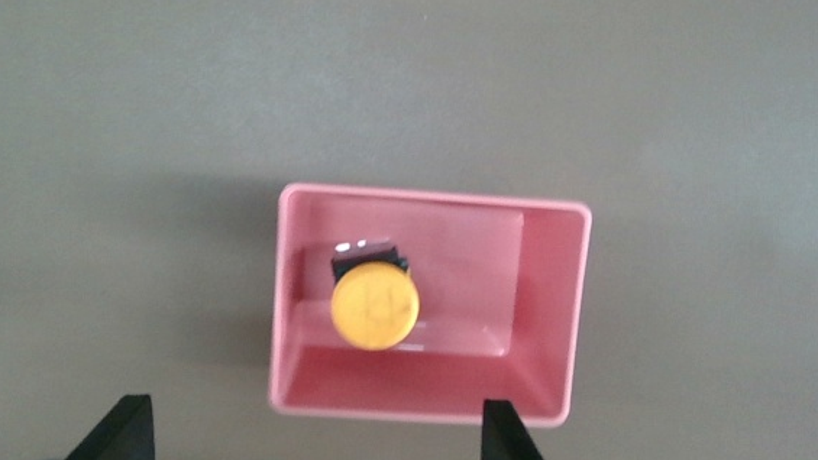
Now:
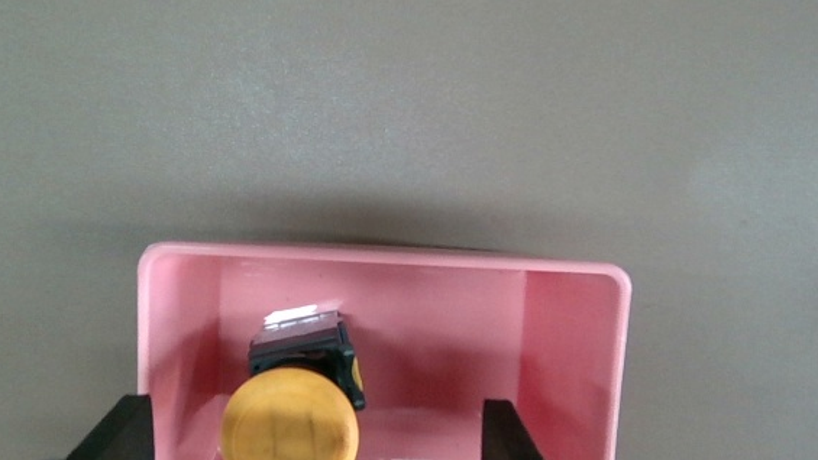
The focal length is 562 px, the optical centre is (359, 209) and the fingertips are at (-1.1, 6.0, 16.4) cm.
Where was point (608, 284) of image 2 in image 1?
[577, 217]
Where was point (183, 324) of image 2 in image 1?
[295, 242]
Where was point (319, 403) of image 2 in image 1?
[395, 284]
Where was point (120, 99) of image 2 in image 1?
[236, 87]
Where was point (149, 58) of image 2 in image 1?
[258, 57]
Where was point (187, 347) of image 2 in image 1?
[294, 259]
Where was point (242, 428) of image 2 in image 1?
[347, 299]
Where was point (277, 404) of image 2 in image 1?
[370, 284]
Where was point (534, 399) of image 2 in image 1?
[525, 307]
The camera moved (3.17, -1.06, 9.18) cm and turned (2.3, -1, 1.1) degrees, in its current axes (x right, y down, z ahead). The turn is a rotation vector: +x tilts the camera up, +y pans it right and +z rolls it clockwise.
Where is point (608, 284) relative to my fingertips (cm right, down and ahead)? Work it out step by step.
Match in image 1: (577, 217)
Lens distortion: small
Corrected for the turn = (577, 217) rotated by (-2.3, 1, -1.1) degrees = (589, 235)
Parallax in y = 235 - 284 = -49 px
Pixels from centre = 235 - 209 = 26 px
Depth = (focal length * move down - pixels from centre * move ahead) / parallax = (562 * (-1.06) - 26 * 9.18) / (-49) = (-595.72 - 238.68) / (-49) = -834.4 / (-49) = 17.0 cm
Right of the camera = (x - centre x) * depth / focal length = (608 - 359) * 17.0 / 562 = 7.5 cm
Down from the camera = (y - centre y) * depth / focal length = (284 - 209) * 17.0 / 562 = 2.3 cm
From the fingertips = (right, down, depth) - fingertips = (7.5, 2.3, 17.0) - (-1.1, 6.0, 16.4) = (8.6, -3.7, 0.6) cm
Would closing now pinch that exact spot? no
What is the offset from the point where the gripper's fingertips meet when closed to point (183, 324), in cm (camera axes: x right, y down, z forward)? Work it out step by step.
Match in image 1: (295, 242)
Lens distortion: small
Corrected for the turn = (295, 242) rotated by (-2.3, 1, -1.1) degrees = (306, 266)
Parallax in x = 306 - 183 = 123 px
Pixels from centre = 306 - 359 = -53 px
Depth = (focal length * move right - pixels from centre * move ahead) / parallax = (562 * 3.17 - (-53) * 9.18) / 123 = (1781.54 - (-486.54)) / 123 = 2268.08 / 123 = 18.4 cm
Right of the camera = (x - centre x) * depth / focal length = (183 - 359) * 18.4 / 562 = -5.8 cm
Down from the camera = (y - centre y) * depth / focal length = (324 - 209) * 18.4 / 562 = 3.8 cm
From the fingertips = (right, down, depth) - fingertips = (-5.8, 3.8, 18.4) - (-1.1, 6.0, 16.4) = (-4.7, -2.2, 2.0) cm
Would closing now pinch that exact spot? no
